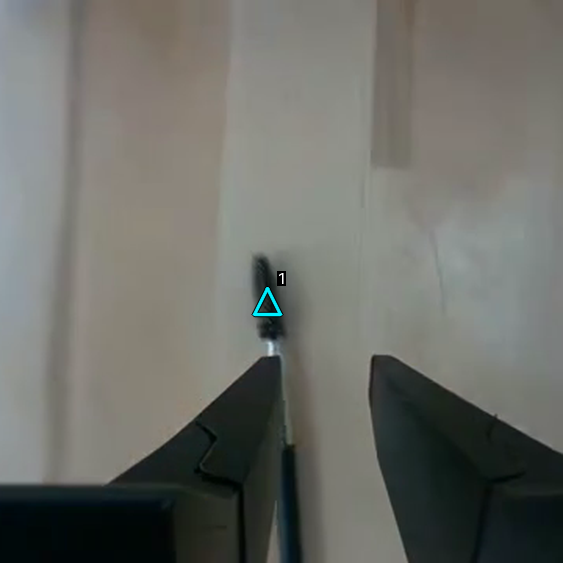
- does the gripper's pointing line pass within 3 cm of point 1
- Yes.
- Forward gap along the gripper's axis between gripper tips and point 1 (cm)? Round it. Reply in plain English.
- 4 cm in the pointing direction.
